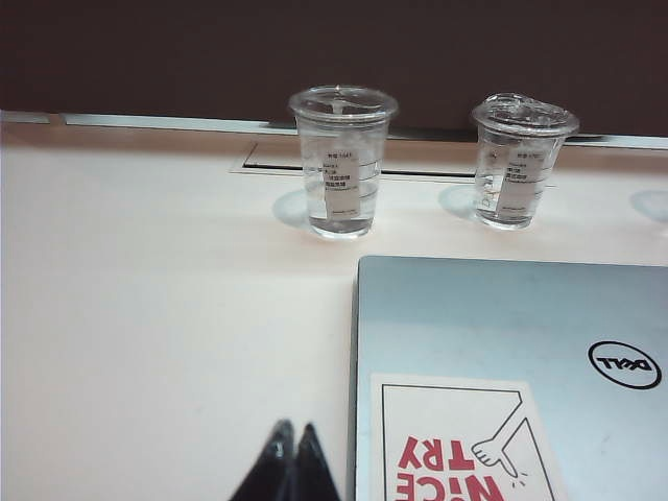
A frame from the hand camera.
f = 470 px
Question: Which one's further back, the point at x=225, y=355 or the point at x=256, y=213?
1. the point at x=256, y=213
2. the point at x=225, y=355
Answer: 1

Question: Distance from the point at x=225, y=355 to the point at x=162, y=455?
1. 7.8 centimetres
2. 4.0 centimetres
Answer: 1

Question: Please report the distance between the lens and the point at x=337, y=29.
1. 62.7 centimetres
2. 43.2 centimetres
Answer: 1

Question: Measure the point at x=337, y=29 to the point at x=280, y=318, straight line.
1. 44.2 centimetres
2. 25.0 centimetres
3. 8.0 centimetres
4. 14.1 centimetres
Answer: 1

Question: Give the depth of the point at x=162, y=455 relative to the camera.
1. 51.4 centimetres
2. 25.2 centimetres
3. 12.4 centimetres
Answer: 2

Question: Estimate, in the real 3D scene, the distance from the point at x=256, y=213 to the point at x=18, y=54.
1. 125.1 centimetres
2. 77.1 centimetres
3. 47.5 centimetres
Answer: 3

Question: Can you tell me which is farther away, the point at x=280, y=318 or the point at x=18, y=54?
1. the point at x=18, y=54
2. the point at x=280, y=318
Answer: 1

